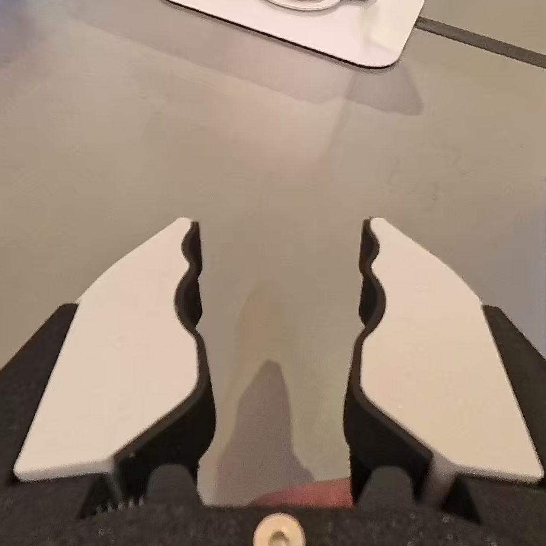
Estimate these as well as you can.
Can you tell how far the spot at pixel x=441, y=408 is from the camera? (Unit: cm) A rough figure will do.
About 7 cm.
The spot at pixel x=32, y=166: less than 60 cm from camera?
Yep.
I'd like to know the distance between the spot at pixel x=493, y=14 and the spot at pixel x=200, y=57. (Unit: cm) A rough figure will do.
About 31 cm.
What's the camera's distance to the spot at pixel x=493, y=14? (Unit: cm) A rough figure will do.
About 40 cm.
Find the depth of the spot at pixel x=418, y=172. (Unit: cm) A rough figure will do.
About 27 cm.
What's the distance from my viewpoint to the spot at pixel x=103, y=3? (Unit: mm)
About 344 mm.
